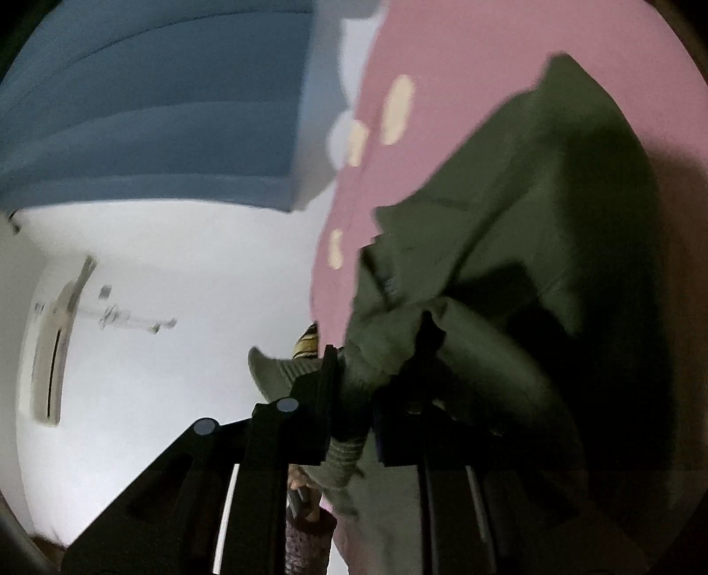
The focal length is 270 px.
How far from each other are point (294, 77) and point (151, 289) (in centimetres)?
135.5

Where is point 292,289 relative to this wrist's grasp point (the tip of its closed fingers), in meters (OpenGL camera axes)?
(-0.356, 0.029, -1.395)

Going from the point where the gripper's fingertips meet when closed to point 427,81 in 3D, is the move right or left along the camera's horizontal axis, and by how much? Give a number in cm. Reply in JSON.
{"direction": "right", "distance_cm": 7.1}

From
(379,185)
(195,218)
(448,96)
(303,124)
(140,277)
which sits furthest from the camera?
(140,277)

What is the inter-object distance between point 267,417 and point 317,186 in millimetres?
959

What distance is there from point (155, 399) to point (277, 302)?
86.8 centimetres

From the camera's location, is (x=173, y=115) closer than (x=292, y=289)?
Yes

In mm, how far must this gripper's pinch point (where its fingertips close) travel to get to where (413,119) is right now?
253

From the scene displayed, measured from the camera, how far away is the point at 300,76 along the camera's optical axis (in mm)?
489

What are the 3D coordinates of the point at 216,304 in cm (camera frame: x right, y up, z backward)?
(-75.3, -9.3, -134.7)

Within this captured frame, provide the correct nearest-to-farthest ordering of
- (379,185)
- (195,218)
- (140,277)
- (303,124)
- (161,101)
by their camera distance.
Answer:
(379,185) < (161,101) < (303,124) < (195,218) < (140,277)

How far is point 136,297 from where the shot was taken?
1.18m

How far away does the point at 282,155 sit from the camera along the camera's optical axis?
27.05 inches

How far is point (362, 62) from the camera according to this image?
525mm

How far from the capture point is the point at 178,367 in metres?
1.13

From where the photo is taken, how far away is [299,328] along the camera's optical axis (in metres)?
1.44

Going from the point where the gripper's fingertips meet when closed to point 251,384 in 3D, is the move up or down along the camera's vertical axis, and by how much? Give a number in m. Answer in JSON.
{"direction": "down", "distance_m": 0.444}

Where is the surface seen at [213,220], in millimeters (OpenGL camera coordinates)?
(-613, 291, -1052)

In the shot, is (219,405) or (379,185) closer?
(379,185)

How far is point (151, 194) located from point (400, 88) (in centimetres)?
92.8

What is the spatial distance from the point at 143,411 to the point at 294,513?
1158 millimetres

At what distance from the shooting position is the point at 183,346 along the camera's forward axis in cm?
118.5

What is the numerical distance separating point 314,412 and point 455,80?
24.8 centimetres

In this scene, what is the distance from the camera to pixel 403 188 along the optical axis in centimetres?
28.2

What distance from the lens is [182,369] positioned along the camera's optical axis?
113.4cm

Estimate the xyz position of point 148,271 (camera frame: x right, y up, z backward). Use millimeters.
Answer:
(-1214, 97, -1267)

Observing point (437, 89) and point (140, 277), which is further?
point (140, 277)
